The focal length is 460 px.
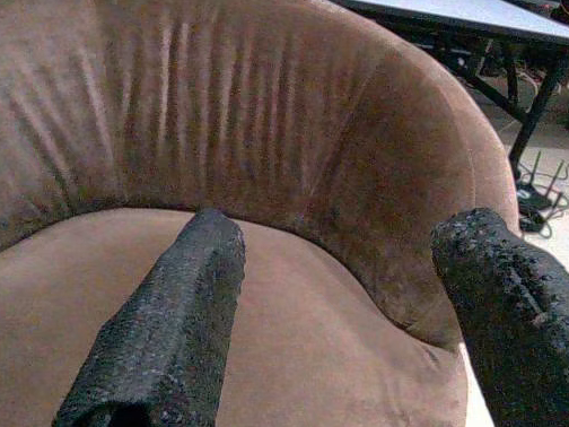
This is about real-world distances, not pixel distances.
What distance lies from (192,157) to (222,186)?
0.07 metres

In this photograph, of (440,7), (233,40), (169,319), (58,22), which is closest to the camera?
(169,319)

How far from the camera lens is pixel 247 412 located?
495 mm

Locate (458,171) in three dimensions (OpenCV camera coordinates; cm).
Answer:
(23.0, -5.5, 59.3)

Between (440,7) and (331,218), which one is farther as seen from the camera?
(440,7)

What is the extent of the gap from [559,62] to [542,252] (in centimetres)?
124.0

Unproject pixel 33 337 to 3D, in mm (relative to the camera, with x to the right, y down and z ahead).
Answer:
(-278, 137, 525)

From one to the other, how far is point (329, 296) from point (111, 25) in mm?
518

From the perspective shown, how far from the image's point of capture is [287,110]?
731mm

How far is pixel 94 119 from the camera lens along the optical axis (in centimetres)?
69.7

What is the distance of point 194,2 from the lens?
2.357ft

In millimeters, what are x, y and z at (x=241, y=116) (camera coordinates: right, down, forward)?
(-69, -155, 736)

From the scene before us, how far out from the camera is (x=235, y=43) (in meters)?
0.72

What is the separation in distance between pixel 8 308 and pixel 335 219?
18.05 inches

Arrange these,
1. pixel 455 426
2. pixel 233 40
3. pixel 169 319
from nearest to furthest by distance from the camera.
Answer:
pixel 169 319 → pixel 455 426 → pixel 233 40

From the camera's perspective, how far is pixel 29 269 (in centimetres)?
61.9

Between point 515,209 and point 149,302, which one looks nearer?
point 149,302

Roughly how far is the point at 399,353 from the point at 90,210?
0.53 metres

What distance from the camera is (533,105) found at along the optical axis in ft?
3.78

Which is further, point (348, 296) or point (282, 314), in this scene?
point (348, 296)

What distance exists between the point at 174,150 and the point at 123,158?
0.08 meters

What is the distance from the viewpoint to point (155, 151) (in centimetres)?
74.1

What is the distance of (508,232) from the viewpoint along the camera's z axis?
0.283 ft
